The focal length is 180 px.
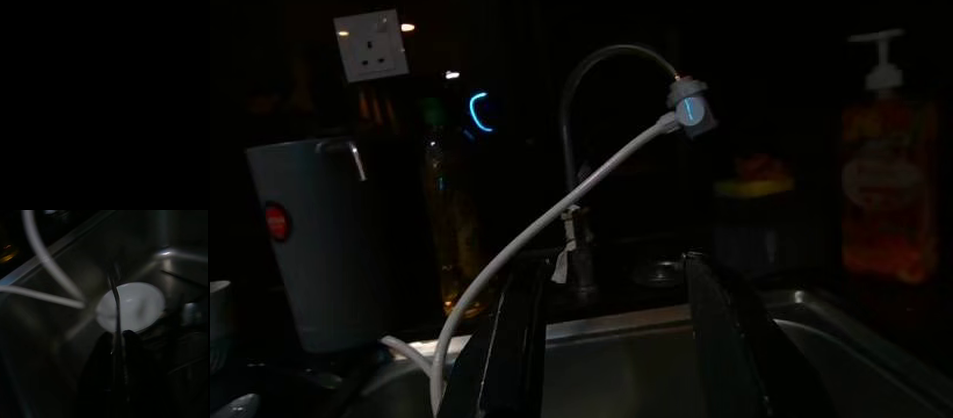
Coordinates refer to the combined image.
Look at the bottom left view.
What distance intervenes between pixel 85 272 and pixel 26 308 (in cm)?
15.7

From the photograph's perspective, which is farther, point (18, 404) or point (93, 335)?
point (93, 335)

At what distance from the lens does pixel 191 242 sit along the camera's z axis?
0.46 metres

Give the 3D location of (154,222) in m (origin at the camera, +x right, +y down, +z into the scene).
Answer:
(0.130, -0.236, 0.457)

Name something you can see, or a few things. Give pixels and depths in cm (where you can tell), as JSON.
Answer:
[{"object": "white dish", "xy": [132, 306], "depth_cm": 41.5}, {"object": "thin metal utensil handle", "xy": [118, 311]}]

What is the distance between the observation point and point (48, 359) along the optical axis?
0.36 m

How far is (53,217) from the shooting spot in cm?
39.7

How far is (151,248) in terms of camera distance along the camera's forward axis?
50.4 centimetres

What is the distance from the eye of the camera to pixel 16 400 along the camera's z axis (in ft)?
0.54

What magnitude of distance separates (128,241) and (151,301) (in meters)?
0.18

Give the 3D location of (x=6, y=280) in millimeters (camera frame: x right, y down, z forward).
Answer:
(-175, -60, 321)

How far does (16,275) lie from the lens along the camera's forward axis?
0.33 meters

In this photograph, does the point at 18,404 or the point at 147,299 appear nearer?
the point at 18,404

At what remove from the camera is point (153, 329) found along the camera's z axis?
1.233 feet

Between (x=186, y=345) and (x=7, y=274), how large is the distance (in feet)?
1.18

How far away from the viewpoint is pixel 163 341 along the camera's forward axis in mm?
353

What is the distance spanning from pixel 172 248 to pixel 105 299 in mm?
247

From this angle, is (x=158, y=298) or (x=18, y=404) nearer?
(x=18, y=404)
